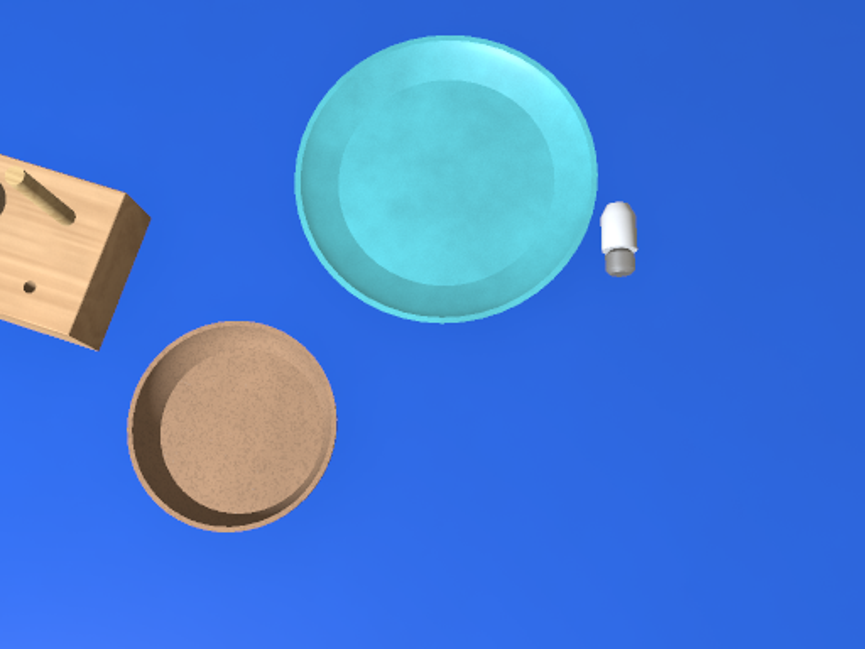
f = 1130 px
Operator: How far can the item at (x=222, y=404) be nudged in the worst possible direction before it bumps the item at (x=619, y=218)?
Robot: 17.1 cm
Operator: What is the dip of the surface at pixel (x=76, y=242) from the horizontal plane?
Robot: 0 deg
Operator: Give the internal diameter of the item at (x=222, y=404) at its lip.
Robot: 11.3 cm
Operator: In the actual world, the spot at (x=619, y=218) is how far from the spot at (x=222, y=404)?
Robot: 25.3 cm
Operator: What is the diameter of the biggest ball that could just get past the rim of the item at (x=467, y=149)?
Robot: 17.2 cm
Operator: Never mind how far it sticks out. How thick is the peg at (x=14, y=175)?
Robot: 1.0 cm
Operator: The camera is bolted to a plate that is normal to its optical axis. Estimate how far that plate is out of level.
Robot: 13 deg
